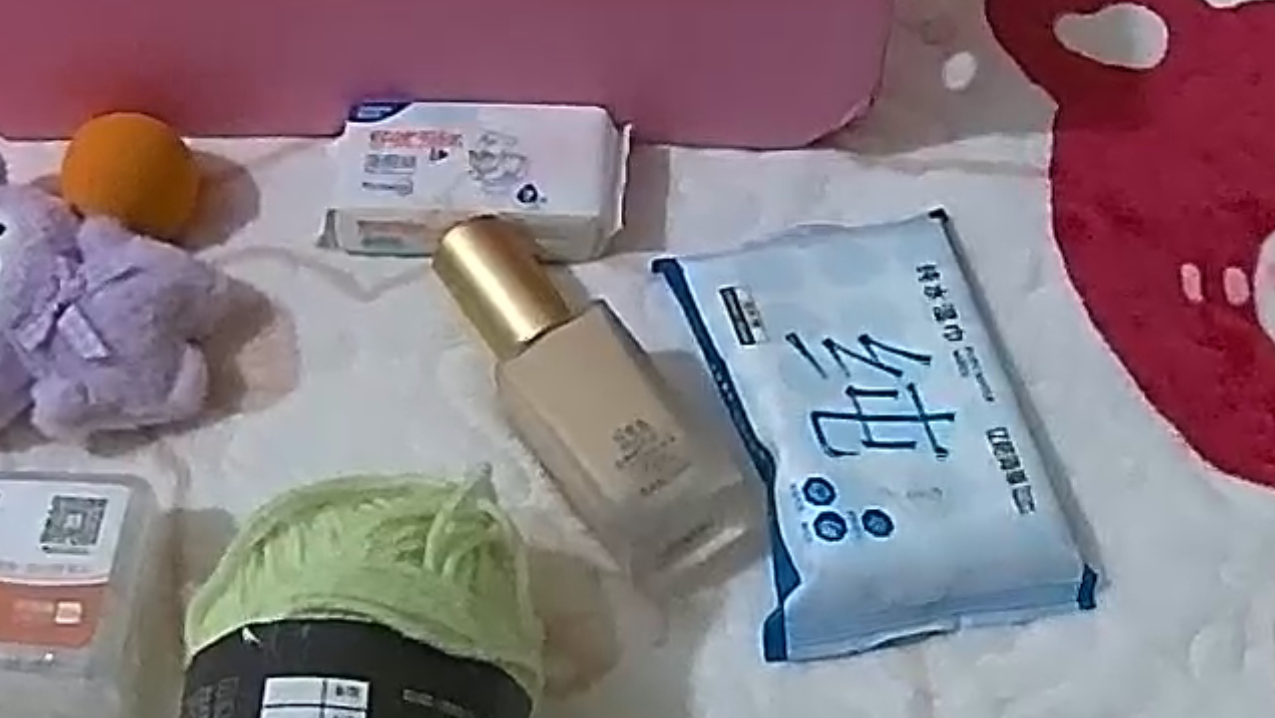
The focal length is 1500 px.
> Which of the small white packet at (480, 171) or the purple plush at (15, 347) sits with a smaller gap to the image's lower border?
The purple plush
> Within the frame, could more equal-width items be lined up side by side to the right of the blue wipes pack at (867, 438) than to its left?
No
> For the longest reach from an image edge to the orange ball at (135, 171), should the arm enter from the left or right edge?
Right
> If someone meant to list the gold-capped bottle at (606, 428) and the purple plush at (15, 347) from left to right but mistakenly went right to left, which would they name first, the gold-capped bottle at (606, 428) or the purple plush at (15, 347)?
The gold-capped bottle
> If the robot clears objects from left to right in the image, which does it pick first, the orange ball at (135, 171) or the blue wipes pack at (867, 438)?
The orange ball
